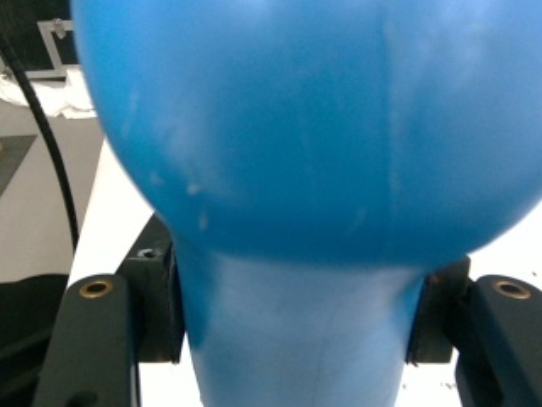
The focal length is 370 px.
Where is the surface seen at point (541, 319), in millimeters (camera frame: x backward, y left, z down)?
(-66, -46, 20)

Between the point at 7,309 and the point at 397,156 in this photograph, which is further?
the point at 7,309

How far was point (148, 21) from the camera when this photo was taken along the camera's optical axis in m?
0.04

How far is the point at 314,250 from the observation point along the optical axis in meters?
0.05

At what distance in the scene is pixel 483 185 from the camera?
5.0 cm

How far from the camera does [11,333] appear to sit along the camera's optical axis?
0.29 m

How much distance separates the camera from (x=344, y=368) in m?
0.08

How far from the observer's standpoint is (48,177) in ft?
4.84

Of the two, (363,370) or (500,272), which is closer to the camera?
(363,370)

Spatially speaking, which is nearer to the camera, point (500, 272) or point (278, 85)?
point (278, 85)

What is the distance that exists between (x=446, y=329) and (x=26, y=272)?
134.4cm

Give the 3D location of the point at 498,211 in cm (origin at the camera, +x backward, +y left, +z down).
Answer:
(-5.2, -3.1, 0.1)

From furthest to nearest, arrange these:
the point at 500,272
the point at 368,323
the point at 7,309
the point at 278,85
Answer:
the point at 7,309 > the point at 500,272 > the point at 368,323 > the point at 278,85

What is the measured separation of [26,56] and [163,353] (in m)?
2.52

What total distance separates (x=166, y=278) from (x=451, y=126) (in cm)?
5.9

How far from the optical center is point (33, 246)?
1201 mm

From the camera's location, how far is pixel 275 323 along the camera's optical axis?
6.5cm

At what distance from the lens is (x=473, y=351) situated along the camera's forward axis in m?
0.07

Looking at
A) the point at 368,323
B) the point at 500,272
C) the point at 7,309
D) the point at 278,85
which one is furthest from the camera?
the point at 7,309

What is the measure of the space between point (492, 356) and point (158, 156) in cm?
6.3

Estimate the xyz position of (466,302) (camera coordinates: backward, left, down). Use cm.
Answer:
(-7.9, -4.0, 2.0)

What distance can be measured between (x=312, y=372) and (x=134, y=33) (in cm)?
6.8

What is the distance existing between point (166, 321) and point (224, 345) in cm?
1.4
